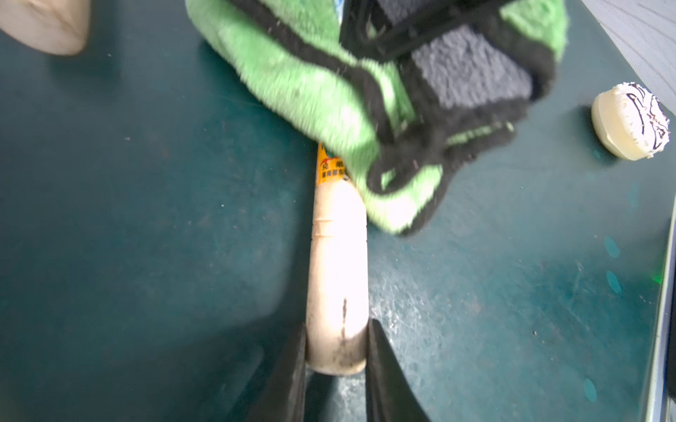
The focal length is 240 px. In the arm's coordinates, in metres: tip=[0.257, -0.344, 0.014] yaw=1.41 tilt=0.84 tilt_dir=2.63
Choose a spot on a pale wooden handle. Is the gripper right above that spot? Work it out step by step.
Pale wooden handle: pixel (338, 263)
Spot straight below the gripper: (335, 339)
Gap right in the picture ≈ -0.005 m
Gap up in the picture ≈ 0.026 m
Picture right, in the arm's axes = (cos(yaw), sin(yaw)) = (cos(1.41), sin(1.41)) = (0.160, 0.987)
Picture up, in the arm's axes = (-sin(yaw), cos(yaw)) = (-0.987, 0.160)
Move = gap right × picture right + gap up × picture up = -0.005 × (0.160, 0.987) + 0.026 × (-0.987, 0.160) = (-0.026, -0.001) m
Target = tip + move = (0.257, -0.344) + (-0.026, -0.001) = (0.231, -0.345) m
Length of the move = √((-0.026)² + (-0.001)²) = 0.026 m
Lined up (within 0.02 m)? 0.026 ≥ 0.02, so no
